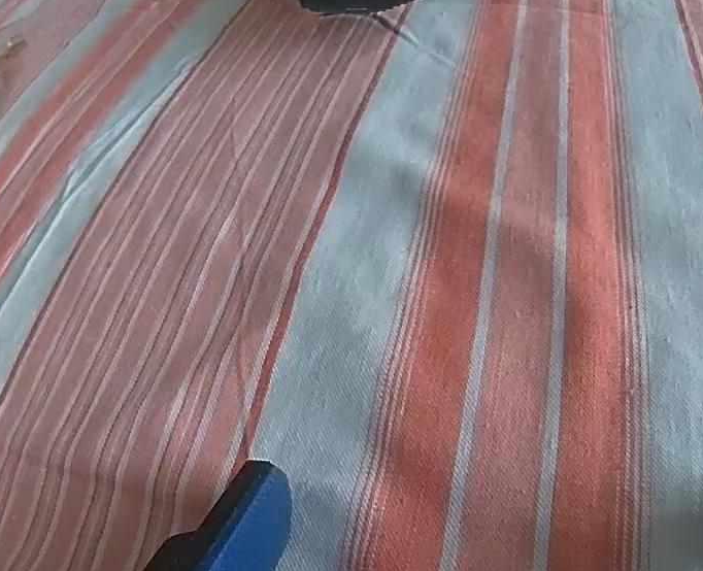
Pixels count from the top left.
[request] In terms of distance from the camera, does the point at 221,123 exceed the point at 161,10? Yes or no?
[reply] No.
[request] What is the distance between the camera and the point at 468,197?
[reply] About 17.4 centimeters.
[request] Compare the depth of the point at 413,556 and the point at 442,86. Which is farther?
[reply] The point at 442,86.
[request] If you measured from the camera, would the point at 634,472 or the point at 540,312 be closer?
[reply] The point at 634,472.
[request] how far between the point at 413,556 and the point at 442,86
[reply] About 15.5 centimeters.
